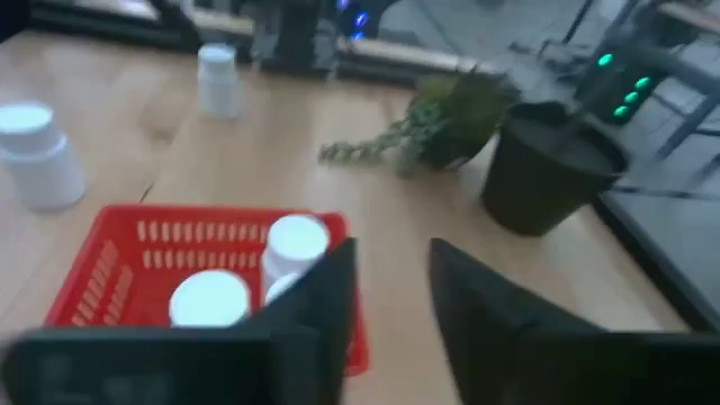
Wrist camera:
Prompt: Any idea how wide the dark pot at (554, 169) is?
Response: 9.5 cm

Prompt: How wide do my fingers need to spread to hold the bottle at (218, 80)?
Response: 4.2 cm

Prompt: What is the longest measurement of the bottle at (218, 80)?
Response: 7.8 cm

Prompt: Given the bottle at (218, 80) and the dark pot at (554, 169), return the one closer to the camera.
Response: the dark pot

